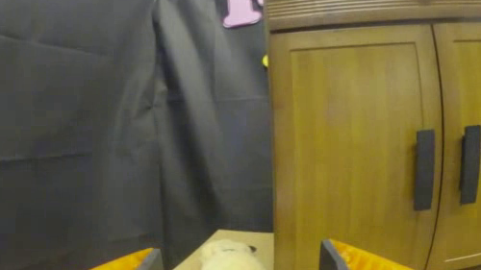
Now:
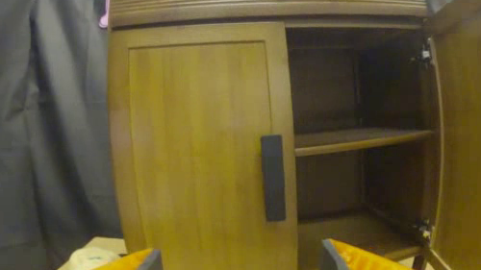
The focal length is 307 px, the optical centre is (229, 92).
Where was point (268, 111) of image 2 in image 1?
[420, 108]
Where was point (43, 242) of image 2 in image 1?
[163, 235]
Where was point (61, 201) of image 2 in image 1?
[186, 194]
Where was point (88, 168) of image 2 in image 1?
[219, 164]
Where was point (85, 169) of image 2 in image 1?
[215, 165]
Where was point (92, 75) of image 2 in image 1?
[225, 75]
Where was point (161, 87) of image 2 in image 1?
[320, 87]
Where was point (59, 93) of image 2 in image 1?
[191, 92]
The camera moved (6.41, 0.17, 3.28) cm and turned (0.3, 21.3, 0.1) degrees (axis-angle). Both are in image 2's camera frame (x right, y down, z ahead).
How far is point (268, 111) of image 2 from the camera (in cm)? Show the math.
In image 1: (420, 108)
Lens distortion: too large to triangulate
Depth by eye ~ 44.6 cm
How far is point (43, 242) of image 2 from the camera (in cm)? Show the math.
In image 1: (163, 235)
Lens distortion: too large to triangulate
Depth by eye ~ 84.3 cm
